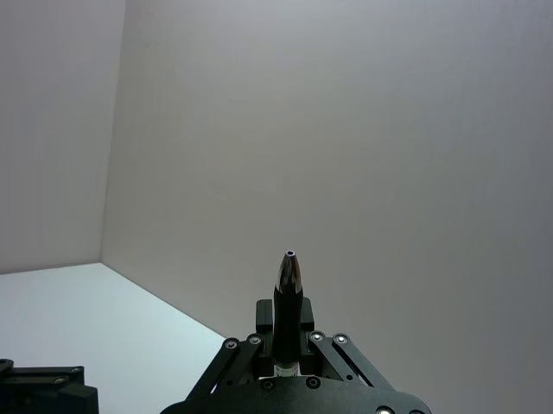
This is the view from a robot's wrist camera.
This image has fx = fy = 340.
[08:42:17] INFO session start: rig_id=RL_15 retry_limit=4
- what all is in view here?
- A black gripper with a glossy dark pen-like object in its jaws, plain grey walls, a white surface, and another black part at the lower left.
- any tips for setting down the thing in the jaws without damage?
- Lower it slowly, keep the tip clear.
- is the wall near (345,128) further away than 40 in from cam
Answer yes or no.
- No.
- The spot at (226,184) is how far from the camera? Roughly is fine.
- 23 in.
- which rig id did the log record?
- RL_15
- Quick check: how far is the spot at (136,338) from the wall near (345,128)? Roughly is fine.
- 18 in.
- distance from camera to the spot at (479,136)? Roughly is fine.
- 15 in.
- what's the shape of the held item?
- It's a slim cylinder that tapers to a narrow tip at the top.
